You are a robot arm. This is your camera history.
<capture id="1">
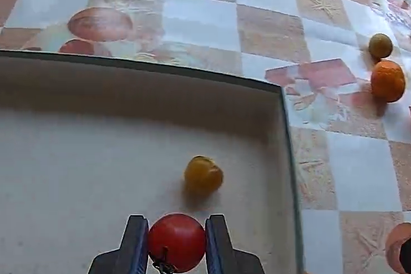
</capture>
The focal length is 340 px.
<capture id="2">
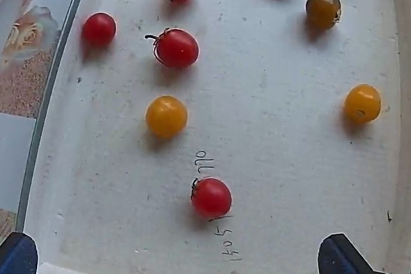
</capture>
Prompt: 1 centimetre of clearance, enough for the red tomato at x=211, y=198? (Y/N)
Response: N

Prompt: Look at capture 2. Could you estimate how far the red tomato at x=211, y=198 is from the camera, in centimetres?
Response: It's about 16.8 centimetres away.

